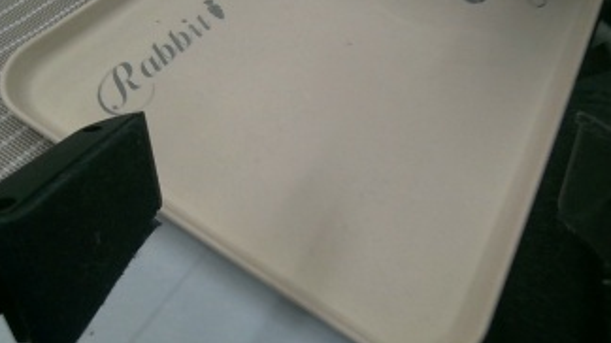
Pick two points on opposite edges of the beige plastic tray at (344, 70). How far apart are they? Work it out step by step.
Real size ≈ 27.4 cm
Edges: (79, 10), (540, 171)
Size in the image = √((540 - 79)² + (171 - 10)²) = 488 px
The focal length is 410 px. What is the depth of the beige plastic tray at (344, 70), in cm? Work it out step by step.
Depth = focal length × real size / size in the image = 410 × 27.4 / 488 = 23.0 cm
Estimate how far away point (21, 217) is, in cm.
5.5
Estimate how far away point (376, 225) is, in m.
0.201
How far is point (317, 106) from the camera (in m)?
0.233
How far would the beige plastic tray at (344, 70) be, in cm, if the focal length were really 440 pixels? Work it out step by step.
Depth = focal length × real size / size in the image = 440 × 27.4 / 488 = 24.7 cm
